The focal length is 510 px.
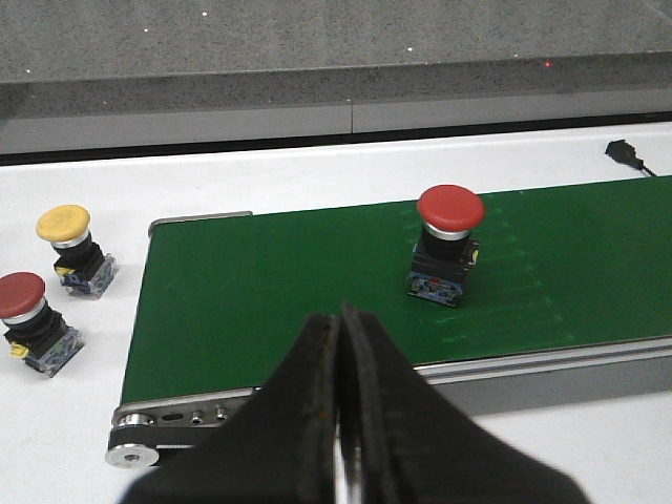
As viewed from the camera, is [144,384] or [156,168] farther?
[156,168]

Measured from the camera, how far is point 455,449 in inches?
2.60

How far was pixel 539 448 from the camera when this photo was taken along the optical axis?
1.121ft

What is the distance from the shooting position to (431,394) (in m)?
0.08

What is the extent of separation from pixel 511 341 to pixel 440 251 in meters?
0.07

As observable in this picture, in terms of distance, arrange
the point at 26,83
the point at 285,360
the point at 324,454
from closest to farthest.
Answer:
the point at 324,454
the point at 285,360
the point at 26,83

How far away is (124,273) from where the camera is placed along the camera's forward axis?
0.46m

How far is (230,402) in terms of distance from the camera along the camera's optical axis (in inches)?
11.70

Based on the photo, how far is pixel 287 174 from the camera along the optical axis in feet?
1.82

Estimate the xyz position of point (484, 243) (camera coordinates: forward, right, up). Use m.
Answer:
(0.382, 0.109, -0.011)

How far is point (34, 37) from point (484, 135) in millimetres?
522

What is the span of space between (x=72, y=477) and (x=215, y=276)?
0.15 metres

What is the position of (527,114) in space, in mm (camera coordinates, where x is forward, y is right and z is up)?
(602, 222, 132)

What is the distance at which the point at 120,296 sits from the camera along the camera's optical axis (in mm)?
436

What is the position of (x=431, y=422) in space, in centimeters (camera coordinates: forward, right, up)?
(7.3, 1.3, -2.7)

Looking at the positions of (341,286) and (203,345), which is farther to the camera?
(341,286)

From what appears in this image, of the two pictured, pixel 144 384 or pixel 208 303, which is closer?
pixel 144 384

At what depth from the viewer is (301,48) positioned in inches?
21.86

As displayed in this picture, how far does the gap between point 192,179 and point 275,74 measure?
0.14 metres

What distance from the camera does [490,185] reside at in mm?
539

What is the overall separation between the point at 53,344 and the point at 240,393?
165mm

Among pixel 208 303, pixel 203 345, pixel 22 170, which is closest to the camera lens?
pixel 203 345

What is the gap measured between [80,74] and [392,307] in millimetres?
398
